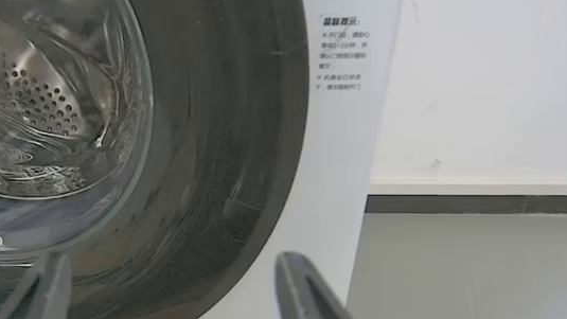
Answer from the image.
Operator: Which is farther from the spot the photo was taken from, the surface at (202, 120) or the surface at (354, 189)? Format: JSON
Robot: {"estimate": "surface at (354, 189)"}
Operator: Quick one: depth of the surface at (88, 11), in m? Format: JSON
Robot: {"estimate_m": 0.365}
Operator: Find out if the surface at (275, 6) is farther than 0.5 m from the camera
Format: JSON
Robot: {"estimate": false}
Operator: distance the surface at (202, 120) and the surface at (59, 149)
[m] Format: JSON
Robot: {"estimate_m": 0.161}
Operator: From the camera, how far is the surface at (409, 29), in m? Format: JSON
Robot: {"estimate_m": 0.962}
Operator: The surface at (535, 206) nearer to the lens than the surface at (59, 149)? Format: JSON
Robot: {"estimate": false}
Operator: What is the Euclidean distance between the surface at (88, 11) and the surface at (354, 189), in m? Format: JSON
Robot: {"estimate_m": 0.234}
